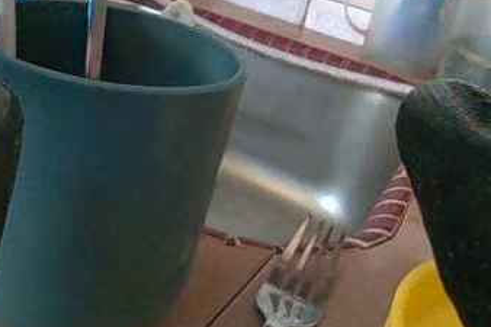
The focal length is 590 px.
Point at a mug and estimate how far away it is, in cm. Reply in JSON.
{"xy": [122, 153], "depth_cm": 14.8}
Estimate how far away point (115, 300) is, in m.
0.171
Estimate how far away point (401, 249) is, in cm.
27.4
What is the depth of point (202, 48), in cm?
20.1
